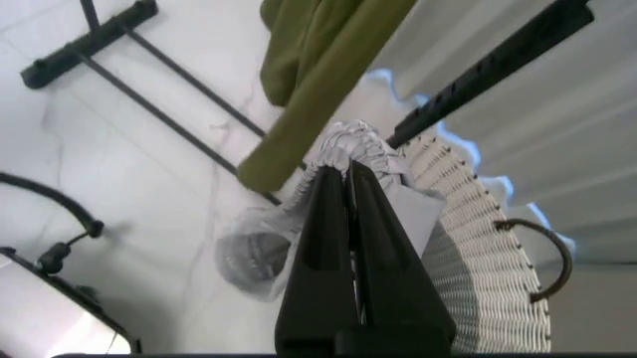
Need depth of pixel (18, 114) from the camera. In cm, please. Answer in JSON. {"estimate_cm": 74.2}
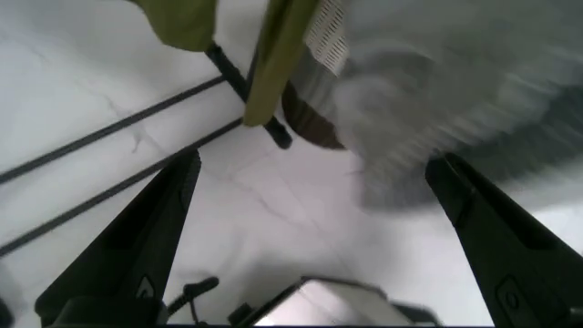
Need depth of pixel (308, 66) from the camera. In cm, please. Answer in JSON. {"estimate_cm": 64.2}
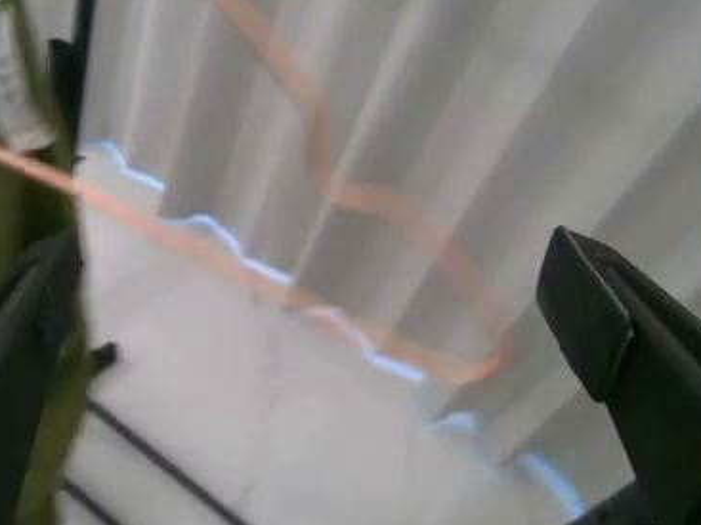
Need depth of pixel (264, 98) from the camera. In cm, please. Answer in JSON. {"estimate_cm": 135.7}
